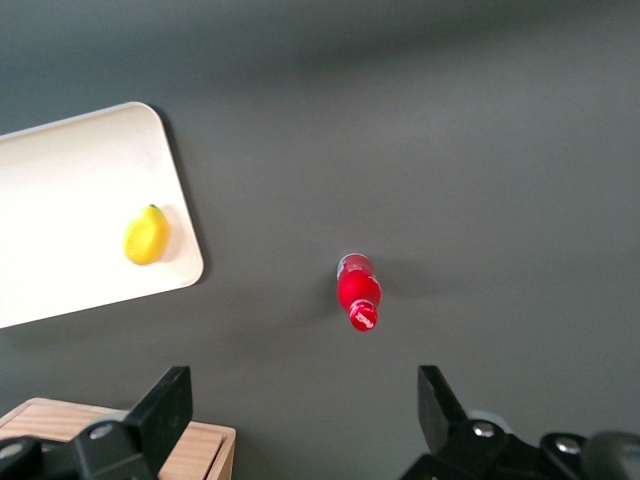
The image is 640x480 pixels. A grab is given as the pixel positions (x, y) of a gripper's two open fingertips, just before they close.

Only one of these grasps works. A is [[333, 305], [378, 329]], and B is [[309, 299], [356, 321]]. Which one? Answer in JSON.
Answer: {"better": "A", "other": "finger_hits_object"}

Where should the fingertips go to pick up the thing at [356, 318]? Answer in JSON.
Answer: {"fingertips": [[336, 307], [383, 296]]}

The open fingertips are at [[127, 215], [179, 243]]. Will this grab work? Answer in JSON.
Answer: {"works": true}

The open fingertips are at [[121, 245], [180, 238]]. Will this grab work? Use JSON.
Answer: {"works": true}

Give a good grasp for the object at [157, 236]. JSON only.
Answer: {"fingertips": [[122, 219], [180, 249]]}

